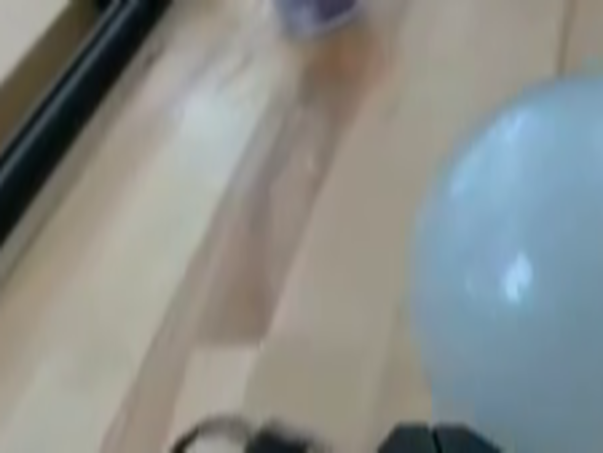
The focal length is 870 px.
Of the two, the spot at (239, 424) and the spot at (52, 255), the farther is the spot at (52, 255).
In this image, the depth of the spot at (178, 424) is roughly 286 millimetres.
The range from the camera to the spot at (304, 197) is 360 millimetres.
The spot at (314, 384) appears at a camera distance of 281 millimetres.
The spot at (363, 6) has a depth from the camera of 470 millimetres.
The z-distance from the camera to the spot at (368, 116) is 392 millimetres.
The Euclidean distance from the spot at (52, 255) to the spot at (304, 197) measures 113 millimetres.
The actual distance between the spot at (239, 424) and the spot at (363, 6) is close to 269 millimetres.
